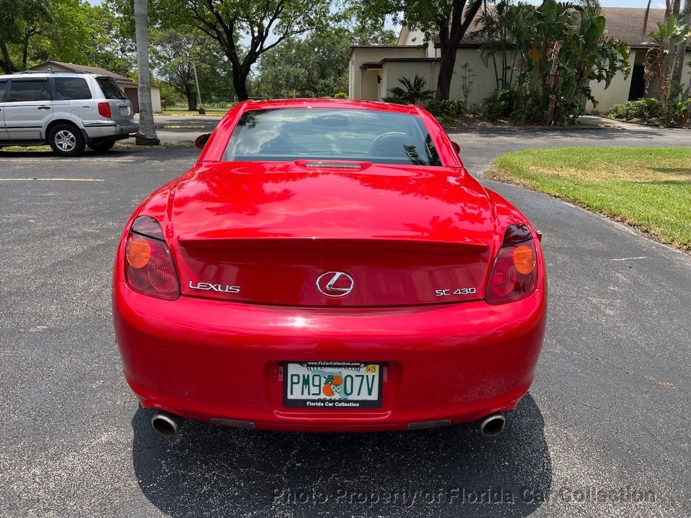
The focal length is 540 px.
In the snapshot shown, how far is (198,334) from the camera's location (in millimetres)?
1856

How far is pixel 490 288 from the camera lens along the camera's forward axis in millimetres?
2008

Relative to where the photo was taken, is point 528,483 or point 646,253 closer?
point 528,483

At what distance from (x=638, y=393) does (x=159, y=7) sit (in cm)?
2382

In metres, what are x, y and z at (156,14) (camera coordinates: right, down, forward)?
(-7.76, -10.07, 22.11)

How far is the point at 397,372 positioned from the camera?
1.90 meters

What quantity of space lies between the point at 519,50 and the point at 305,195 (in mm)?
24418

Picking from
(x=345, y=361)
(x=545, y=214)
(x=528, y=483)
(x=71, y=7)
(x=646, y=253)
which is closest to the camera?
(x=345, y=361)

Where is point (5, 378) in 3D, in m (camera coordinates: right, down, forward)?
(-1.81, 0.64, 2.87)

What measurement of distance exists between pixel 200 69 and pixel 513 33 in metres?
46.0

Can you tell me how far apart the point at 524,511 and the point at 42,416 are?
219 cm

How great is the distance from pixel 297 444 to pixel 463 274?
1.11m

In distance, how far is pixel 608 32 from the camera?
30.4m

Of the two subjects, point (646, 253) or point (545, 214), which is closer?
point (646, 253)

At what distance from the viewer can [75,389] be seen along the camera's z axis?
2.79m

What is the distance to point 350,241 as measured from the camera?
6.21 ft

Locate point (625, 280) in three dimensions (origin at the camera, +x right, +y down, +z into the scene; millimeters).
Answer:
(2400, 188, 4598)

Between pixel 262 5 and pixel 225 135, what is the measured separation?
22.9 metres

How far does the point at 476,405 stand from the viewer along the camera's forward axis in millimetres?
1991

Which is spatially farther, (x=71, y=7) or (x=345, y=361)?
(x=71, y=7)

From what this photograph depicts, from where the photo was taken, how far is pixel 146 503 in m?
2.04

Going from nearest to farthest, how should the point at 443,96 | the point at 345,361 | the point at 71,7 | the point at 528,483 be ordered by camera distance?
the point at 345,361 < the point at 528,483 < the point at 443,96 < the point at 71,7

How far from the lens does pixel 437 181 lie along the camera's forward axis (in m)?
2.59
